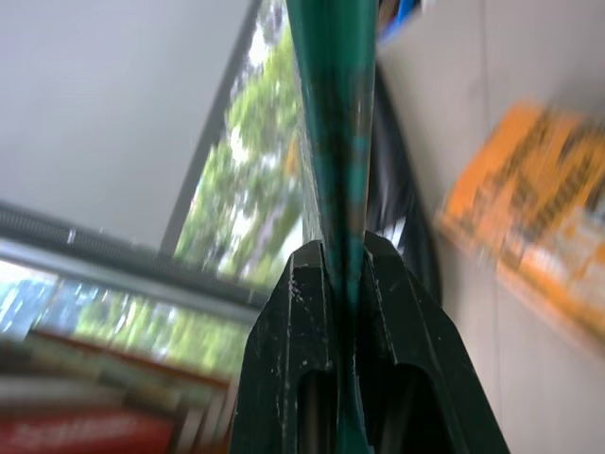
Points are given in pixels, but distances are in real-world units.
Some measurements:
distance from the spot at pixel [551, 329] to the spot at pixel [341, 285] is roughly 32.5cm
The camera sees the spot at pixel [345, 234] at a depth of 6.8cm.
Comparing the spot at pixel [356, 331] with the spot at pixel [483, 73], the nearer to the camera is the spot at pixel [356, 331].
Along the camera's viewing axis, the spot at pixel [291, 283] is 6.9cm out.
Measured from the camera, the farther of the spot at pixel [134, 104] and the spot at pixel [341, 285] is the spot at pixel [134, 104].
